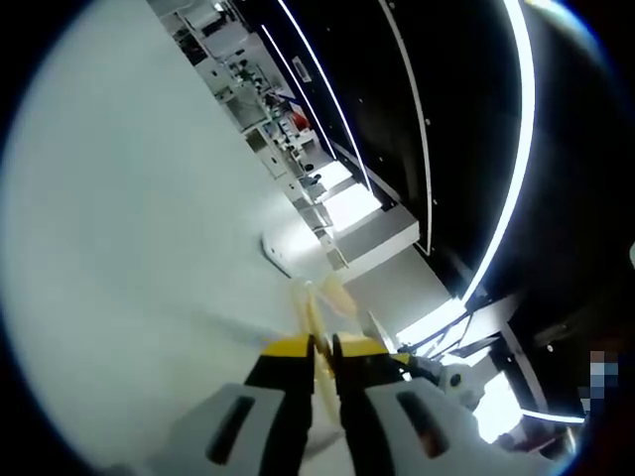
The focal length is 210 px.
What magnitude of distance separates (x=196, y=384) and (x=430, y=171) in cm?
376.5

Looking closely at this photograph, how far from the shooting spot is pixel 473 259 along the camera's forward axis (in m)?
3.139

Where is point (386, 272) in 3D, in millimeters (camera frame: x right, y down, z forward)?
(1841, 970, 5628)

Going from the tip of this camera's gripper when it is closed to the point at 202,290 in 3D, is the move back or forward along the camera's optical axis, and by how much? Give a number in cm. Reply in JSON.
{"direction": "forward", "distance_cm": 4.2}

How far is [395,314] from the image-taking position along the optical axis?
489.3 cm

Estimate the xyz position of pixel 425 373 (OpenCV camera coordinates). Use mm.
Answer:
(179, 233, 271)

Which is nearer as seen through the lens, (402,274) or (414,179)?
(414,179)

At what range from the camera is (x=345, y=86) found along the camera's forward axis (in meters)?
3.679

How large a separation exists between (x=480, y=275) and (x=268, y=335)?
12.169ft

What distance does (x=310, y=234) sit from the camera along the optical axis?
1.045 metres

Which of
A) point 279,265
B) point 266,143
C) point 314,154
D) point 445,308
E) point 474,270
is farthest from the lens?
point 314,154

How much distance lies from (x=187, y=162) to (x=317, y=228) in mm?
2827

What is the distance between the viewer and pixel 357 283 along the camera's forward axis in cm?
576.4

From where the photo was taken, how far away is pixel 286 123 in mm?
6006

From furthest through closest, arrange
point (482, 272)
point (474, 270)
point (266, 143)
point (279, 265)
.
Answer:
point (474, 270)
point (482, 272)
point (266, 143)
point (279, 265)

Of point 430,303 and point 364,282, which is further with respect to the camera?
point 364,282

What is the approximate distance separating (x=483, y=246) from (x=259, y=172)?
357.0 cm

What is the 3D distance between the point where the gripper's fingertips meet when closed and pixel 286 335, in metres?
0.169

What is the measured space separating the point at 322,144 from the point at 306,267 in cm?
645.2

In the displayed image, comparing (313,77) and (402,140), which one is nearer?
(402,140)

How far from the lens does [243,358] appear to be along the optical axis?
0.161 meters

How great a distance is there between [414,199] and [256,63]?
7501 mm

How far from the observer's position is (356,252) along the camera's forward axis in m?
4.831

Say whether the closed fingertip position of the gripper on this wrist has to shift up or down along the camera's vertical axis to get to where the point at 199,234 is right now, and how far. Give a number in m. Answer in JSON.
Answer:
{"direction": "up", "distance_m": 0.054}

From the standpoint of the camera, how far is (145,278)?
0.356 feet

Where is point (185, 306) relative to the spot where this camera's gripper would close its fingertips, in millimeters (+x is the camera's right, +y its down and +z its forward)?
(-105, 5, 10)

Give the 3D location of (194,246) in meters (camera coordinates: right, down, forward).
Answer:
(-0.129, 0.009, 0.187)
